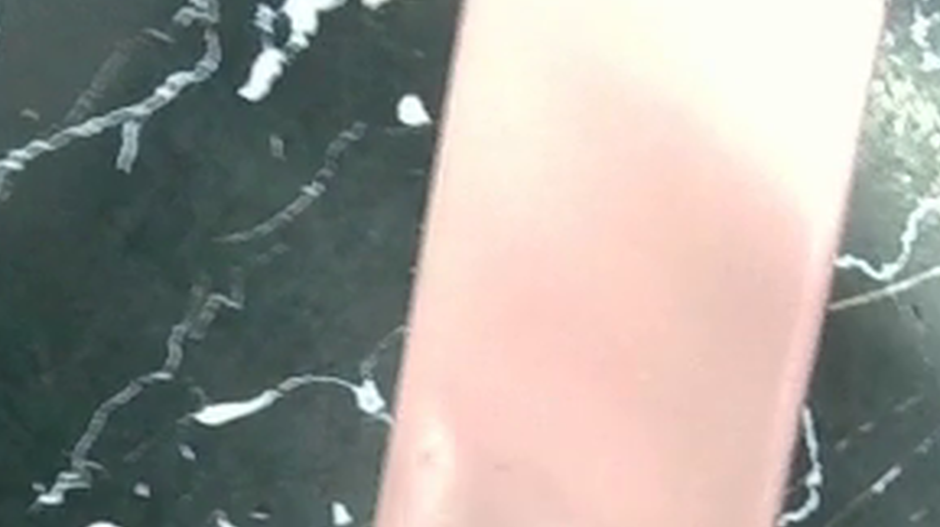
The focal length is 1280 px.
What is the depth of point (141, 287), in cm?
27.2
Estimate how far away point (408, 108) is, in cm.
25.1
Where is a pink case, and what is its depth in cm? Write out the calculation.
Position in the image: (661, 56)
Endpoints: (412, 327), (801, 403)
Size in the image = √((801 - 412)² + (403 - 327)²) = 396 px
True size ≈ 6.7 cm
Depth = focal length · true size / size in the image = 1280 · 6.7 / 396 = 21.7 cm
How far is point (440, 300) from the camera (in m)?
0.222
